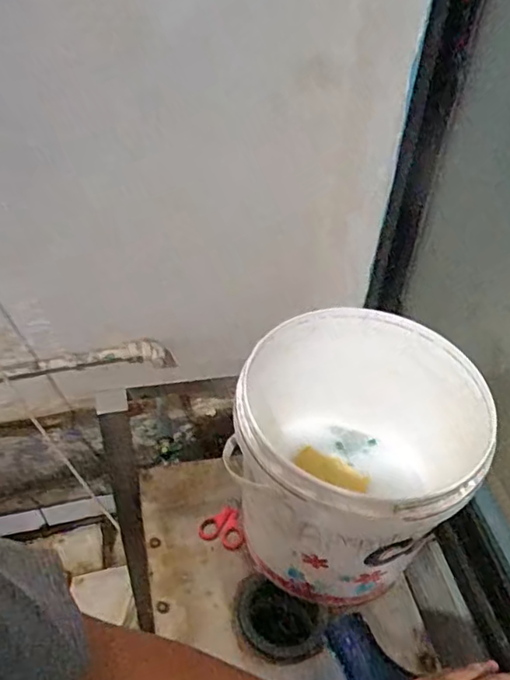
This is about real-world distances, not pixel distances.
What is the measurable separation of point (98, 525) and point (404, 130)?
1.27m

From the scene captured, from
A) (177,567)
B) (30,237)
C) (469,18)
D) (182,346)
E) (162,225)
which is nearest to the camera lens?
(469,18)

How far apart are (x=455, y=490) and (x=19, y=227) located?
84.0cm

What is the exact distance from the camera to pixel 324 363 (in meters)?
0.85

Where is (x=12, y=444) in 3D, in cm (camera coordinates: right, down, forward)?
(-53.3, 23.2, 130.7)

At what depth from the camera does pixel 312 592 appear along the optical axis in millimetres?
762

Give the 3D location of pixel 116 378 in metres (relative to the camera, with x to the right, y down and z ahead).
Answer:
(-0.300, 0.087, 1.283)

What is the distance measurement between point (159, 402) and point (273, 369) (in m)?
0.56

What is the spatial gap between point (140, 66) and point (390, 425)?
1.993 feet

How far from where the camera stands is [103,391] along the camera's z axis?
130.0 centimetres

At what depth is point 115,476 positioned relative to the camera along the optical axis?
142.8 centimetres

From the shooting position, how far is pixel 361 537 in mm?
633

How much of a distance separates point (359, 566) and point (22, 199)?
2.660ft

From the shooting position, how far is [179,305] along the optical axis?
4.601ft

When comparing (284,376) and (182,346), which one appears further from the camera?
(182,346)

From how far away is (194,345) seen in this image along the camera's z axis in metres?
1.44

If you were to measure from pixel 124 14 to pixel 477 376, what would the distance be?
0.58 meters

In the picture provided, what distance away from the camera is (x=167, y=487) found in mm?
886

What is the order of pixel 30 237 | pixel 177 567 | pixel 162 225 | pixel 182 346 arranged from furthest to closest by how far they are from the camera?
pixel 182 346, pixel 162 225, pixel 30 237, pixel 177 567

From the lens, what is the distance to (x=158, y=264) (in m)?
1.28

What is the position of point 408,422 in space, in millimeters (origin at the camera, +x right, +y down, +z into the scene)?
(232, 125, 862)

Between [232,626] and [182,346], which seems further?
[182,346]

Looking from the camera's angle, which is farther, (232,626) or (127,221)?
(127,221)
